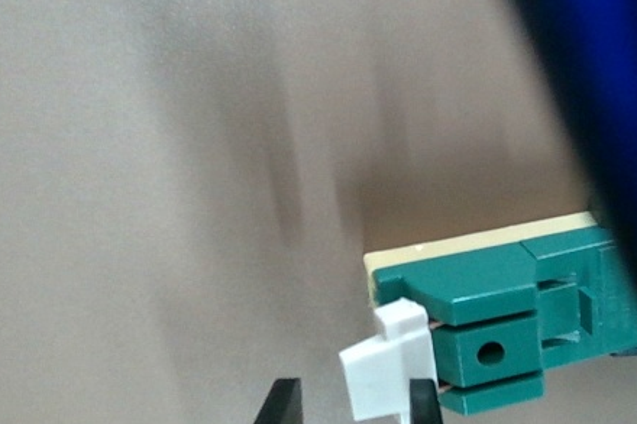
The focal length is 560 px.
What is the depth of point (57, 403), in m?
0.20
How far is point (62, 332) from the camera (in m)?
0.19
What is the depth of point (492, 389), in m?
0.17
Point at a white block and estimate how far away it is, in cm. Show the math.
Pixel: (391, 378)
Edge pixels: (378, 307), (400, 423)
Apparent span = √((400 - 378)² + (423 - 307)²) = 118 px
True span ≈ 3.6 cm
Depth = focal length · true span / apparent span = 560 · 3.6 / 118 = 17.1 cm
